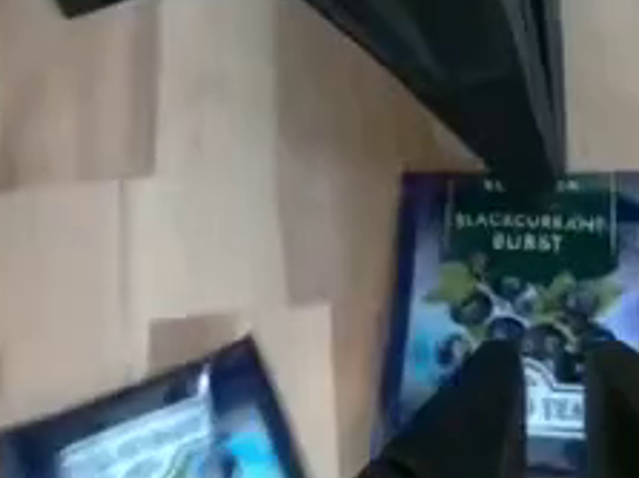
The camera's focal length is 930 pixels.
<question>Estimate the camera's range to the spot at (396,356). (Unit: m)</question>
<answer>The camera is 0.218 m from the spot at (396,356).</answer>
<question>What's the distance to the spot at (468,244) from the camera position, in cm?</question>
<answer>The camera is 22.3 cm from the spot at (468,244).</answer>
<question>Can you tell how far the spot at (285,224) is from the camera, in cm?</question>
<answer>Estimated at 23.9 cm.</answer>
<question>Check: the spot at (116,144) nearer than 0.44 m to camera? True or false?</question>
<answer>True.</answer>
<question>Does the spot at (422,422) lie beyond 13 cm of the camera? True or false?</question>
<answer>False.</answer>
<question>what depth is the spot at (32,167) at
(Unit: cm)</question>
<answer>About 25.8 cm.</answer>
